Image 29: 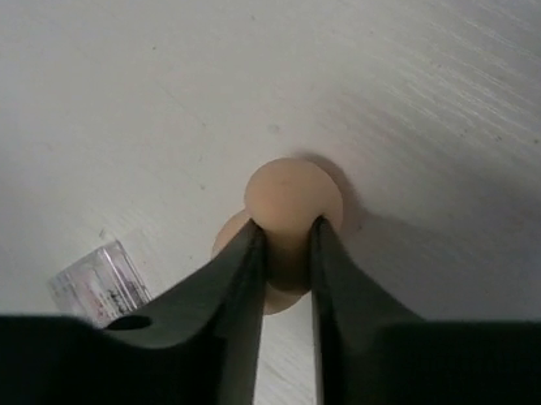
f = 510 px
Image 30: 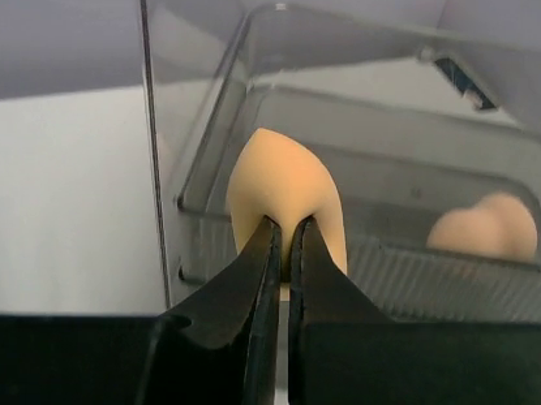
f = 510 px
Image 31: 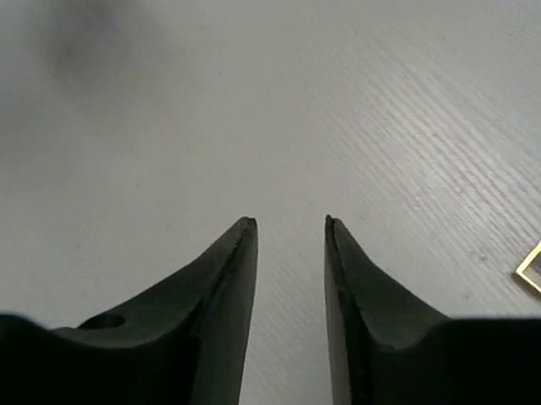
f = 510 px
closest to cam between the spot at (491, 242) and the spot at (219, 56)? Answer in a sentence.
Of the spot at (219, 56) and the spot at (491, 242), the one nearer the lens is the spot at (491, 242).

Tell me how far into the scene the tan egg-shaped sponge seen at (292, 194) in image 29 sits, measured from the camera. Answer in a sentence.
From the lens, the tan egg-shaped sponge seen at (292, 194) in image 29 is about 14.0 cm away.

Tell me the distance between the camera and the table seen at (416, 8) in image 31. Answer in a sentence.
From where the picture was taken, the table seen at (416, 8) in image 31 is about 31.8 cm away.

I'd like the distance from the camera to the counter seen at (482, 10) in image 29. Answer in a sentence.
The distance between the camera and the counter seen at (482, 10) in image 29 comes out to 11.2 cm.

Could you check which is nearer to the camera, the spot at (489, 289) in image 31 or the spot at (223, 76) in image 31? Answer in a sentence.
The spot at (489, 289) in image 31 and the spot at (223, 76) in image 31 differ in depth, and the closer of them is the spot at (489, 289) in image 31.

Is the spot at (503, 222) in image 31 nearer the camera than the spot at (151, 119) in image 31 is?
Yes

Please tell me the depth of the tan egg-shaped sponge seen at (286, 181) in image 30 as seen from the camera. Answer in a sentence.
The distance between the lens and the tan egg-shaped sponge seen at (286, 181) in image 30 is 14.4 cm.

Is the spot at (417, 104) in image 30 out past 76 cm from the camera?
No

